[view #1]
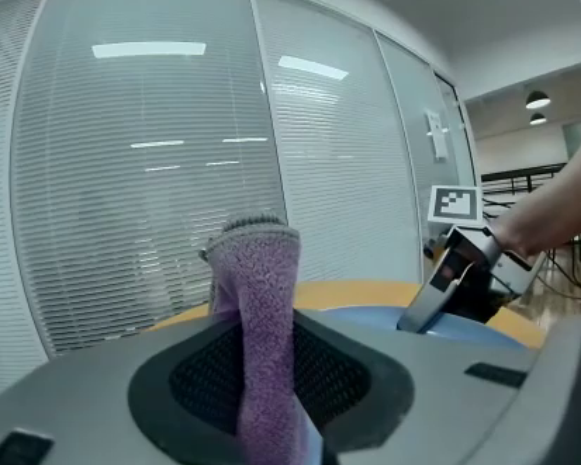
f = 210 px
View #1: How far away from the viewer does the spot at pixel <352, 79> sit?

About 110.4 cm.

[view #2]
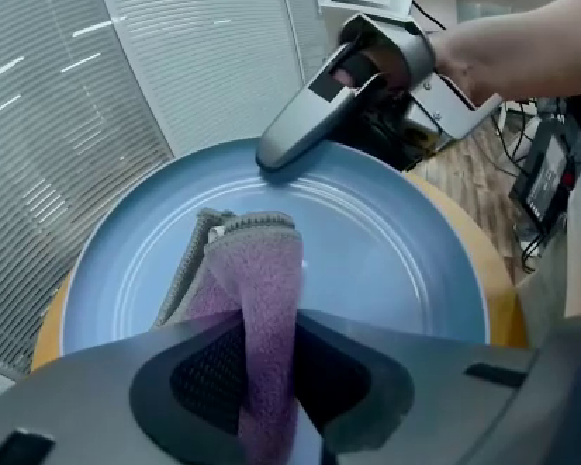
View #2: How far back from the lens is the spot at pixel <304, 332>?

7.2 cm or so.

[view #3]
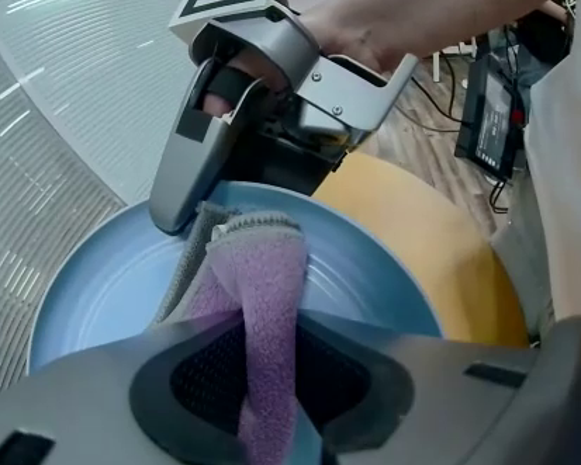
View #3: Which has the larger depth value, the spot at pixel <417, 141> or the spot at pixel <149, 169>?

the spot at pixel <417, 141>

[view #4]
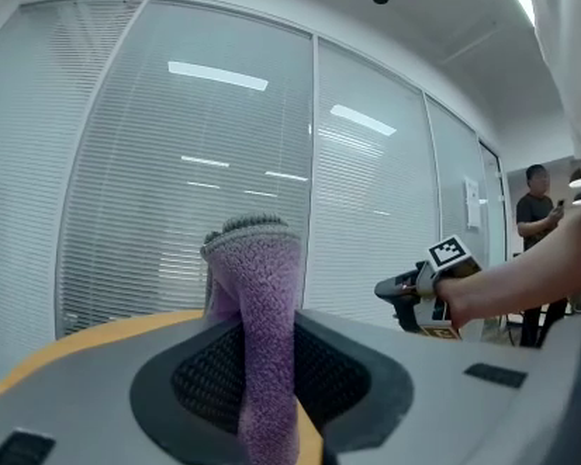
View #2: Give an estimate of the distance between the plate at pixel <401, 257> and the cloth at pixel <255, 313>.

Just about 9.1 cm.

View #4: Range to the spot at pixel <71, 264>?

Depth: 59.2 cm.

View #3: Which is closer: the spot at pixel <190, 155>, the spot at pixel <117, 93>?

The spot at pixel <190, 155> is closer to the camera.

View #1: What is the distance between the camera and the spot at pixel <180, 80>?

Its depth is about 64.7 cm.

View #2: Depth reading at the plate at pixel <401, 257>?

12.1 cm, roughly.

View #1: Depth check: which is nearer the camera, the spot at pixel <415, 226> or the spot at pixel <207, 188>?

The spot at pixel <207, 188> is closer.

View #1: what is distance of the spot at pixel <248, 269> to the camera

Maybe 8.5 cm.

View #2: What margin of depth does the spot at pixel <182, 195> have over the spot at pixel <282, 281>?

Something like 4.2 cm.

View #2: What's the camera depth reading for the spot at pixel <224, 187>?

Roughly 12.7 cm.

